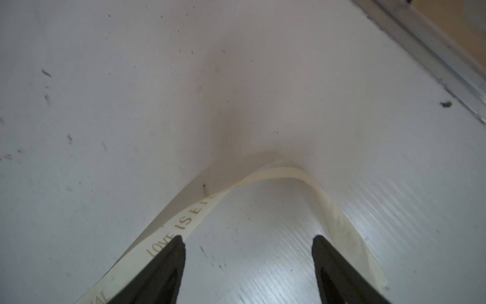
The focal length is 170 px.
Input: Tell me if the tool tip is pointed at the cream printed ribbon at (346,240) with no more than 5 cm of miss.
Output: no
